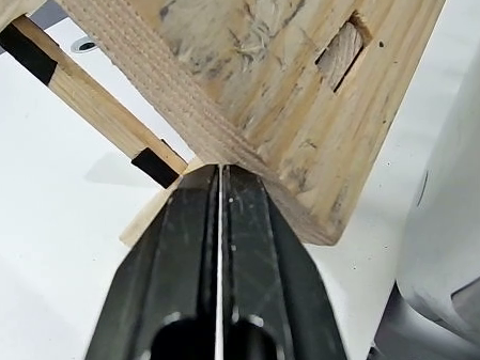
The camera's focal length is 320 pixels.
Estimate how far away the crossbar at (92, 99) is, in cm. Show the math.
Real size ~ 1.9 cm
Opposite edges: (80, 114), (104, 87)
Apparent size = sqrt((104 - 80)**2 + (114 - 87)**2) = 36 px
Depth = focal length * real size / apparent size = 320 * 1.9 / 36 = 16.9 cm
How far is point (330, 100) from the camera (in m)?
0.11
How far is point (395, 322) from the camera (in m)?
0.23
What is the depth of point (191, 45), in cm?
7.6
